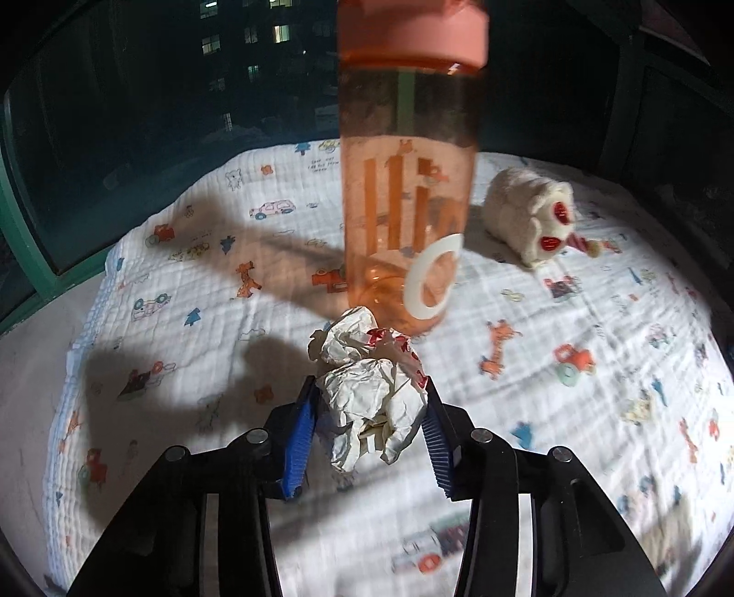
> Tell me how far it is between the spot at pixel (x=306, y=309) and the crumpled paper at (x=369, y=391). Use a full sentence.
Between the spot at pixel (x=306, y=309) and the crumpled paper at (x=369, y=391), the distance is 12.5 centimetres.
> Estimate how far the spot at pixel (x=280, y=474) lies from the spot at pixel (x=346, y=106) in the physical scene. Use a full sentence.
Measured in 3D, the distance from the spot at pixel (x=346, y=106) to the spot at pixel (x=280, y=474) is 13.4 centimetres.
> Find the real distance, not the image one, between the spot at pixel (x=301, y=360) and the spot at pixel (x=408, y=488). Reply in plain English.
Straight-line distance, the spot at pixel (x=301, y=360) to the spot at pixel (x=408, y=488): 10.3 centimetres.
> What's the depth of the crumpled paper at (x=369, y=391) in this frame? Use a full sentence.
The z-distance from the camera to the crumpled paper at (x=369, y=391) is 9.4 centimetres.
